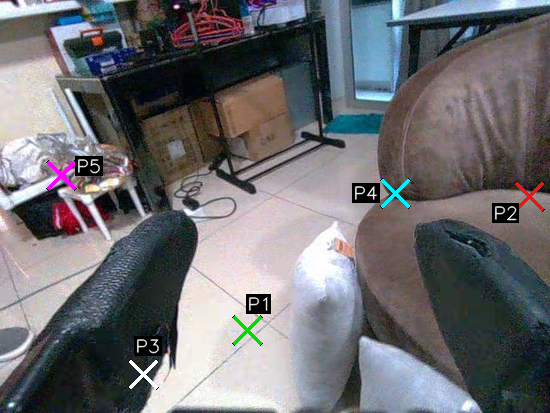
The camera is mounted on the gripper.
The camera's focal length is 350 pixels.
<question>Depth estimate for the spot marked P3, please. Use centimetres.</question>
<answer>~7.0 centimetres.</answer>
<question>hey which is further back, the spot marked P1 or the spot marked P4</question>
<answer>The spot marked P1.</answer>
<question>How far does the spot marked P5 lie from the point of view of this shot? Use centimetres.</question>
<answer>~151.1 centimetres.</answer>
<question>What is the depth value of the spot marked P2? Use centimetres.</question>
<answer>~76.4 centimetres.</answer>
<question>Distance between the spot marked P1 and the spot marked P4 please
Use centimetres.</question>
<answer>~59.6 centimetres.</answer>
